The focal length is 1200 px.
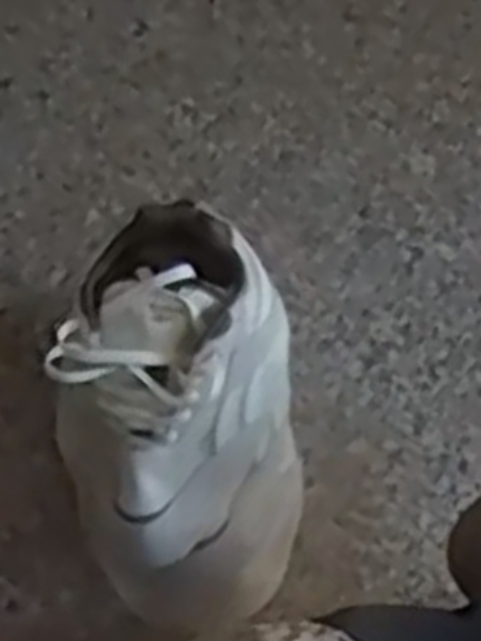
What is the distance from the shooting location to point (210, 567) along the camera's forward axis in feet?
2.625

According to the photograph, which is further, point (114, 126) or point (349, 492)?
point (114, 126)

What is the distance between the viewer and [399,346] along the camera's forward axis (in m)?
0.935

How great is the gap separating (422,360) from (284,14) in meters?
0.385

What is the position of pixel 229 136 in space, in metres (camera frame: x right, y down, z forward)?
(-0.009, -0.160, 1.043)

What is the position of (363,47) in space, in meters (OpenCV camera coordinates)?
(0.114, -0.253, 1.098)

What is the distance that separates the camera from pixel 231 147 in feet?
3.401

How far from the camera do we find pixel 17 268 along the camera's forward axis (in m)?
0.978

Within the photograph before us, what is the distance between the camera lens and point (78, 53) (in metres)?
1.092

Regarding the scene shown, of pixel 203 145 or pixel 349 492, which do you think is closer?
pixel 349 492

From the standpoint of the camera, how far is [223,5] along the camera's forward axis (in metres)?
1.121

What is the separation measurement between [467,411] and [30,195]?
401mm

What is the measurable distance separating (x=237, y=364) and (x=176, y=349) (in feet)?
0.131

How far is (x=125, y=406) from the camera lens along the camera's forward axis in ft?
2.521

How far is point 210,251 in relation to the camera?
0.780 m

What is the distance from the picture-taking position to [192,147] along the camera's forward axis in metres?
1.038

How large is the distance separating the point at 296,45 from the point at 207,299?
42.1cm

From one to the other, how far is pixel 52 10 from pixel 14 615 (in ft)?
1.842

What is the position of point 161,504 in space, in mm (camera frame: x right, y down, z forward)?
(-51, 119, 783)

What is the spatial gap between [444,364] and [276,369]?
19.0cm
